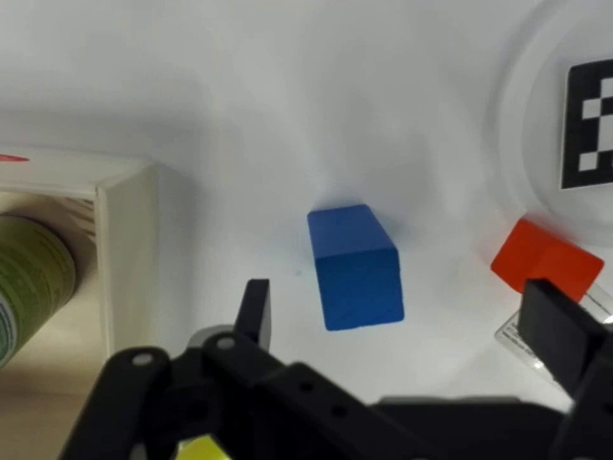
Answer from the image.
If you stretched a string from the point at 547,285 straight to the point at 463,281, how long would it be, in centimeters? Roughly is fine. My estimate is 9 cm.
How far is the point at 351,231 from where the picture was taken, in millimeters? Somewhere near 190 mm.
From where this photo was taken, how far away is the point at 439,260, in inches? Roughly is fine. It's about 9 in away.
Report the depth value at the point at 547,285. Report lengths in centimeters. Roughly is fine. Close to 15 cm.
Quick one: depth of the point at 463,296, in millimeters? Somewhere near 239 mm.
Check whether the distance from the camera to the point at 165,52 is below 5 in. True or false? false
